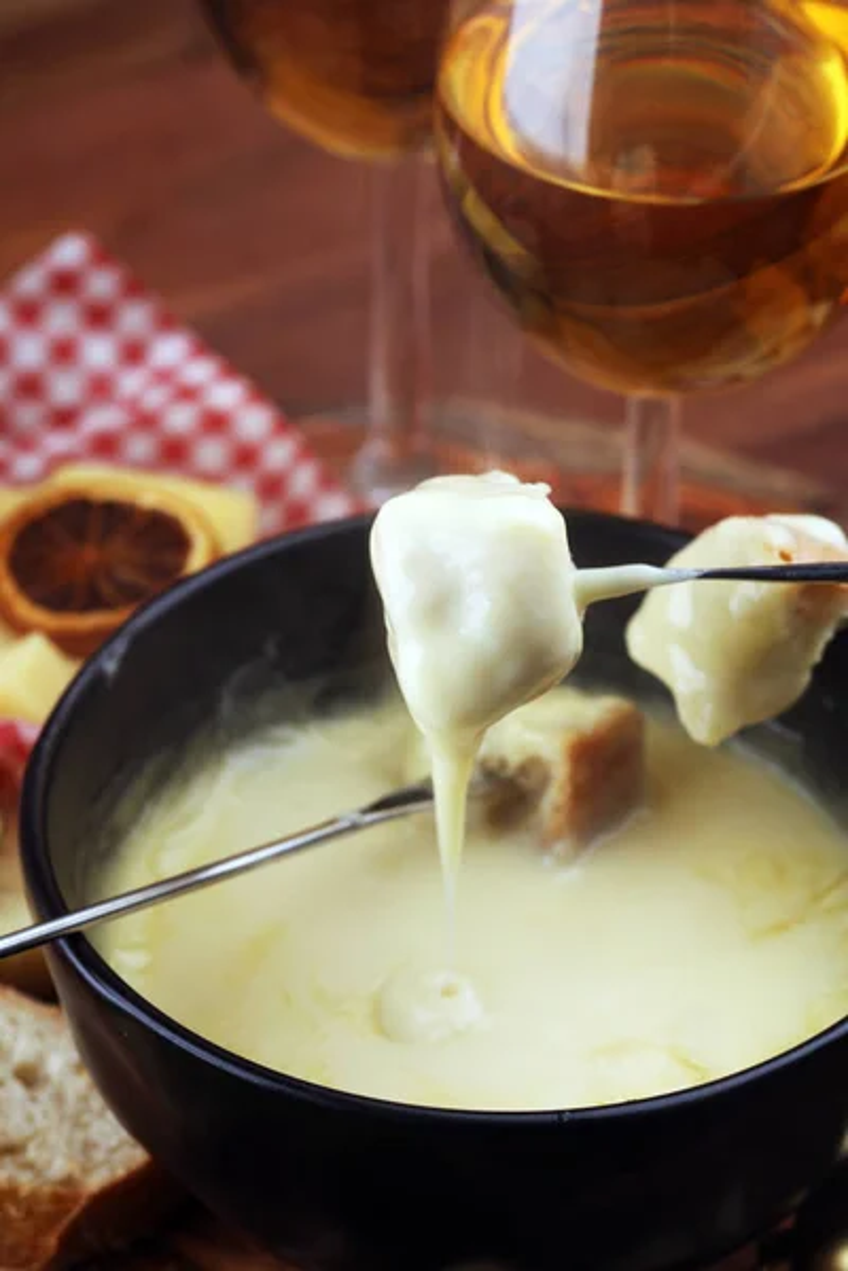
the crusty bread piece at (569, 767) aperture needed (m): 0.030
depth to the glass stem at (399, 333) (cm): 66.9
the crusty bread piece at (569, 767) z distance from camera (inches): 19.1
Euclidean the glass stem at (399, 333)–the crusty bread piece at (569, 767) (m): 0.208
